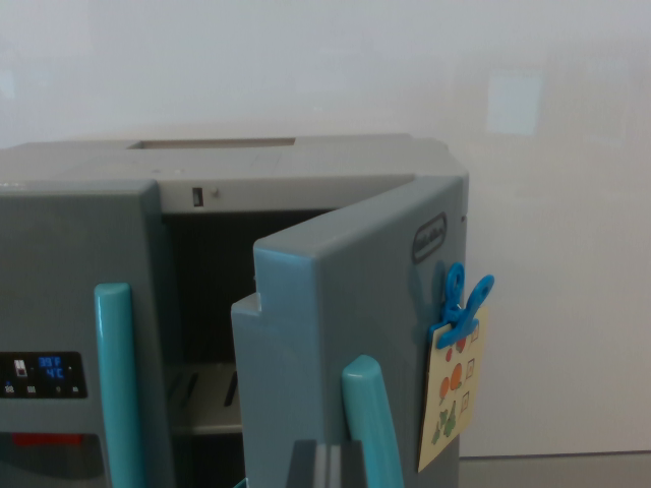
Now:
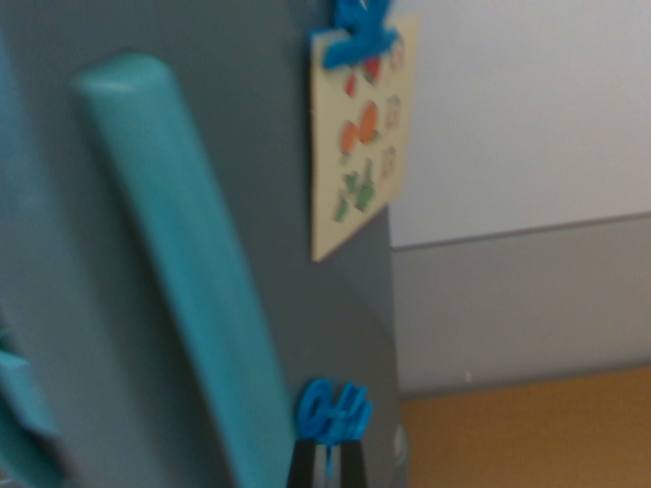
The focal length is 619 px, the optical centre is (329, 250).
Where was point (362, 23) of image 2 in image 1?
[459, 320]
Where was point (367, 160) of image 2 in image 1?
[453, 401]
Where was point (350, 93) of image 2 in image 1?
[448, 360]
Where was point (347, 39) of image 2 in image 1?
[450, 330]
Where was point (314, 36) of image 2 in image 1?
[433, 330]
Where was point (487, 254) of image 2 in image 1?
[526, 469]
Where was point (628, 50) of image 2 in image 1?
[634, 317]
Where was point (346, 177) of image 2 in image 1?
[441, 413]
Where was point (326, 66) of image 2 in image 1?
[438, 347]
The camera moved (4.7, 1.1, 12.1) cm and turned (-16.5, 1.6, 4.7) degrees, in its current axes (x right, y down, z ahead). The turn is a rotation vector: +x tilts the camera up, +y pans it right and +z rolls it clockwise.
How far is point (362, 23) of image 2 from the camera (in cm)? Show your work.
In image 1: (459, 320)
Lens distortion: small
Corrected for the turn = (459, 320) rotated by (16.5, -1.6, -4.7) degrees = (440, 130)
Shift in y = 130 - 23 = 107 px
Pixels from centre = 130 - 250 = -120 px
Depth = (focal length × move down - pixels from centre × move ahead) / shift = (619 × 1.1 - (-120) × 12.1) / 107 = (680.9 - (-1452)) / 107 = 2132.9 / 107 = 19.9 cm
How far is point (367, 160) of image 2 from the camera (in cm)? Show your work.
In image 1: (453, 401)
Lens distortion: small
Corrected for the turn = (453, 401) rotated by (16.5, -1.6, -4.7) degrees = (437, 210)
Shift in x = 437 - 367 = 70 px
Pixels from centre = 437 - 329 = 108 px
Depth = (focal length × move right - pixels from centre × move ahead) / shift = (619 × 4.7 - 108 × 12.1) / 70 = (2909.3 - 1306.8) / 70 = 1602.5 / 70 = 22.9 cm
